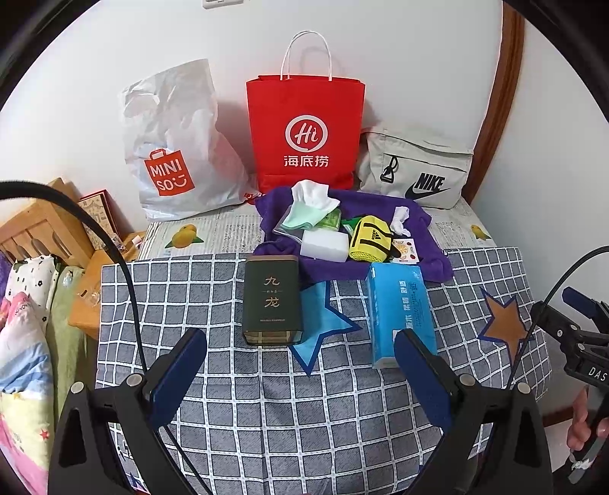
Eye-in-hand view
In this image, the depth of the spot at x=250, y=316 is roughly 28.9cm.
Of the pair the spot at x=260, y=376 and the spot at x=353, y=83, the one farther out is the spot at x=353, y=83.
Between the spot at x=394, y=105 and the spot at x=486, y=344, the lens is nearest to the spot at x=486, y=344.
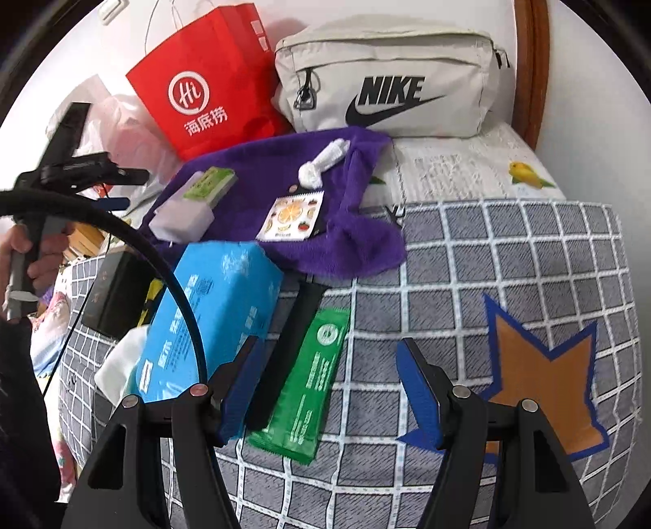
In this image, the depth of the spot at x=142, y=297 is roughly 26.6cm.
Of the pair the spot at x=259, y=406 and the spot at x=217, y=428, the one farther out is the spot at x=259, y=406.
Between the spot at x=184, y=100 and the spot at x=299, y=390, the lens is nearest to the spot at x=299, y=390.
